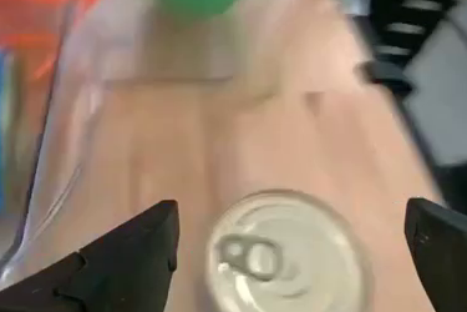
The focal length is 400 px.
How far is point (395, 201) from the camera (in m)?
0.307
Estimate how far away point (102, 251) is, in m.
0.074
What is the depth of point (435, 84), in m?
1.839
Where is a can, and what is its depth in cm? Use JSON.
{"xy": [287, 280], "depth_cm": 19.8}
